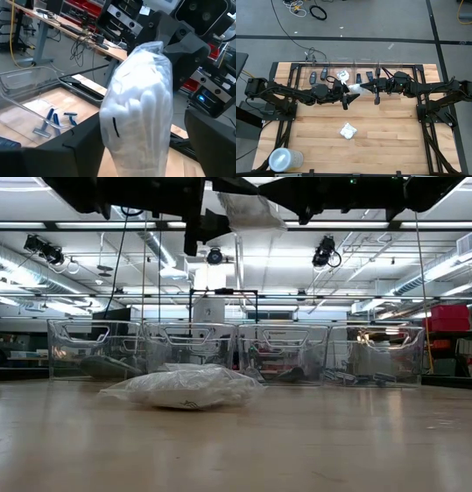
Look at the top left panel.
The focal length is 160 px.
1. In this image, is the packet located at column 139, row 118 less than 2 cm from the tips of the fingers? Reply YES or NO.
NO.
